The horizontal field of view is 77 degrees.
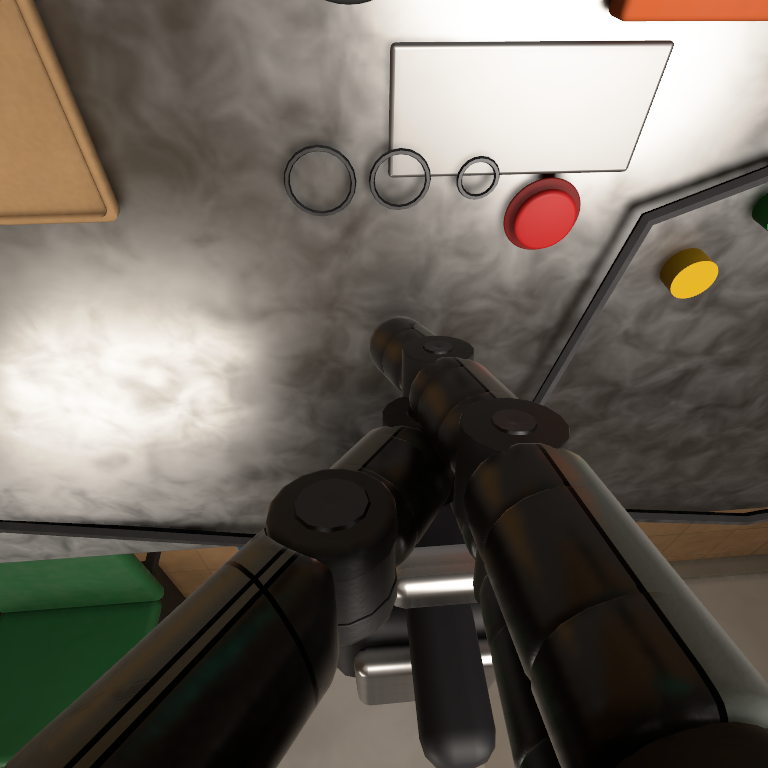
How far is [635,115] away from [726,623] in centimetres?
399.7

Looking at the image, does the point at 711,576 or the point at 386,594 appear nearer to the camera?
the point at 386,594

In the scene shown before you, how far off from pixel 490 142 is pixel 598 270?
0.20m

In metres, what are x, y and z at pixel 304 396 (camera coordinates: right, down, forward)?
(-0.106, 0.017, 0.635)

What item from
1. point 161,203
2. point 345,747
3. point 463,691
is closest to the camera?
point 161,203

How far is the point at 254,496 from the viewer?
80.7 centimetres

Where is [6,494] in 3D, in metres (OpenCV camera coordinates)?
(-0.587, 0.172, 0.744)

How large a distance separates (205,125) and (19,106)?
13.3cm

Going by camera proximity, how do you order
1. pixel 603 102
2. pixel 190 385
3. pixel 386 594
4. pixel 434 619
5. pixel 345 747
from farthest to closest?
1. pixel 345 747
2. pixel 190 385
3. pixel 434 619
4. pixel 603 102
5. pixel 386 594

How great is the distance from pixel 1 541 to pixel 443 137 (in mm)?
982

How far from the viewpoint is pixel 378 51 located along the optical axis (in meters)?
0.36

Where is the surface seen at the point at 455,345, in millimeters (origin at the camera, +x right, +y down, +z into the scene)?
(16, -9, 108)

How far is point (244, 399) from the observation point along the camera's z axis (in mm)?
630

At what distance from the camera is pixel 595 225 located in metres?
0.48

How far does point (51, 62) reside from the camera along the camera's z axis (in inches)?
13.31

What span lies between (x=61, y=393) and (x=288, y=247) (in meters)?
0.36

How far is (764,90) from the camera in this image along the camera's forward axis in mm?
403

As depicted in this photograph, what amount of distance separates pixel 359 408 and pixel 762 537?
3.87 meters

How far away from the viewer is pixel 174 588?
3060 mm

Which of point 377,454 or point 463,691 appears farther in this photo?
point 463,691

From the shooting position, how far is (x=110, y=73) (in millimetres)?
357

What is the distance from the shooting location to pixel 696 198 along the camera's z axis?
0.45 meters

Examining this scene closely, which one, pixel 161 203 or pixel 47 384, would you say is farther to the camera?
pixel 47 384
